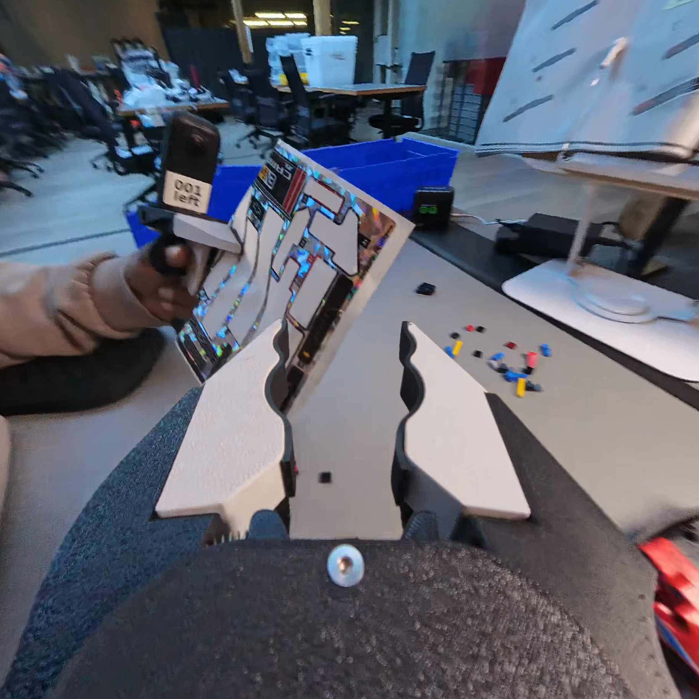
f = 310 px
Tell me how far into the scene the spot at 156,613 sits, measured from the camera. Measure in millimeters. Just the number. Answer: 44
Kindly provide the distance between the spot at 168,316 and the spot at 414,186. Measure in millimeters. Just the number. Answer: 560
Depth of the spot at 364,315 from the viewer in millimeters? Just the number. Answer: 404
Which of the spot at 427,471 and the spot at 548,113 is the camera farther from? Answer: spot at 548,113
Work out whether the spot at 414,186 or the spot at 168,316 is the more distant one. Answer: spot at 414,186
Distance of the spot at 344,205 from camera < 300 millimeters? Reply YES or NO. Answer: YES
